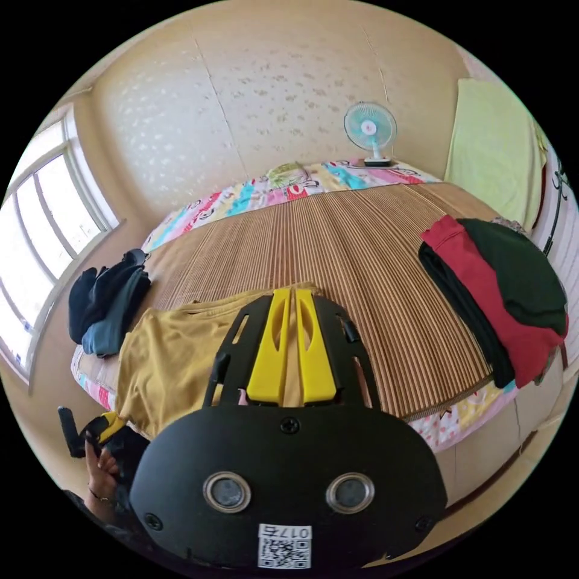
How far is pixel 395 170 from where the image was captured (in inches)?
37.71

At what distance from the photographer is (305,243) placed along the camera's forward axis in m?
0.556

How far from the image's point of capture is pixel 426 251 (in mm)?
373

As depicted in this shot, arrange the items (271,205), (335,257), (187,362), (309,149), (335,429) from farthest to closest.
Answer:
(309,149)
(271,205)
(335,257)
(187,362)
(335,429)

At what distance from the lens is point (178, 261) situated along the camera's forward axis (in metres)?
0.743

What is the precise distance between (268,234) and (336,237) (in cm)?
28.0

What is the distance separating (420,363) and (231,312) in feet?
1.482

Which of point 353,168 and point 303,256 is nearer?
point 303,256

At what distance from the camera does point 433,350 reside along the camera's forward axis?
25.2 cm

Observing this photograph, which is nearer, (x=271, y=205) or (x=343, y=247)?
(x=343, y=247)

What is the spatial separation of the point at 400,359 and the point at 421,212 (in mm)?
663

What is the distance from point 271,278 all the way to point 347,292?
0.216 m

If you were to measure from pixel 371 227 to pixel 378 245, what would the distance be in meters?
0.115

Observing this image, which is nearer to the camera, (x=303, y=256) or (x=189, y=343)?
(x=189, y=343)

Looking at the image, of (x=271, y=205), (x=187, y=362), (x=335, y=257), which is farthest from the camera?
(x=271, y=205)

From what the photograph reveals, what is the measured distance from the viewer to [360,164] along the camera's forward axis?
4.008 ft

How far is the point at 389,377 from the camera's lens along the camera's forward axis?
0.820 feet

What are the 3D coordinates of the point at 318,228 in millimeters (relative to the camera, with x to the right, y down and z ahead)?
(109, -249, 599)

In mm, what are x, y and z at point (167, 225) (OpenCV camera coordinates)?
(-1230, -705, 1371)

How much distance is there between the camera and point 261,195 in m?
1.131

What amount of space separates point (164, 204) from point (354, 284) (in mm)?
2398

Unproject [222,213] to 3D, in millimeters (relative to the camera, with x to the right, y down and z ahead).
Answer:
(-458, -565, 1033)

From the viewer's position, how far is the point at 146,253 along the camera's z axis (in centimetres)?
104.6
